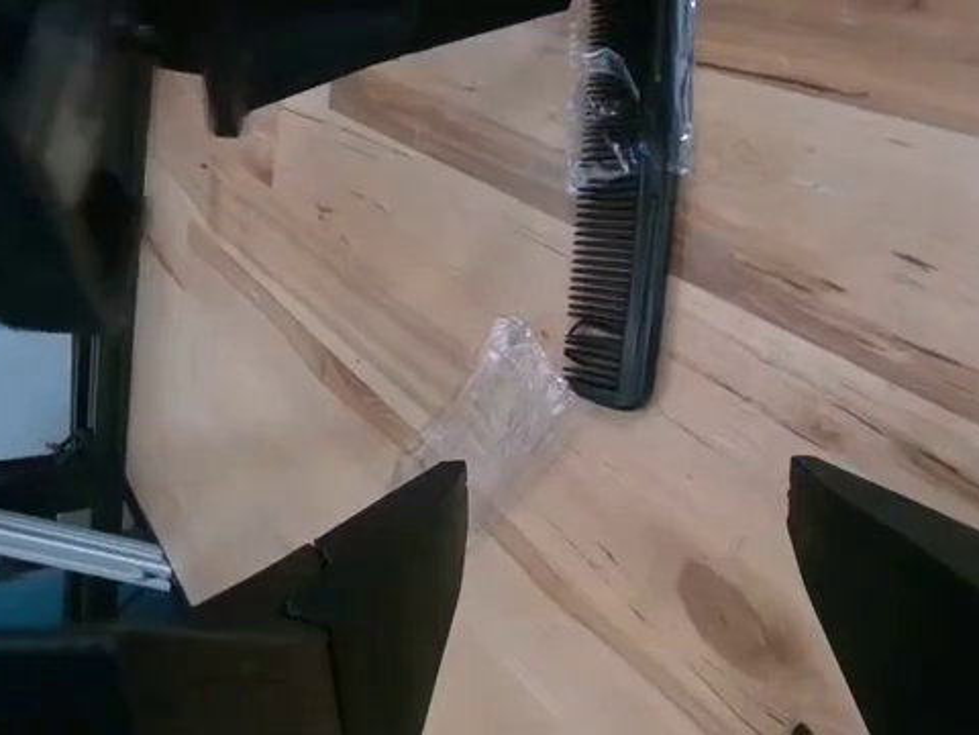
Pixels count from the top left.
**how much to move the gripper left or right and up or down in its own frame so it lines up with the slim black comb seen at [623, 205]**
Shift 0.1 centimeters to the right and 3.6 centimeters up.

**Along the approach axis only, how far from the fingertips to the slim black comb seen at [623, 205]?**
6.8 centimeters along the approach axis.

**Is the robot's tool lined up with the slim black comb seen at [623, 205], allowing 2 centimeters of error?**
no

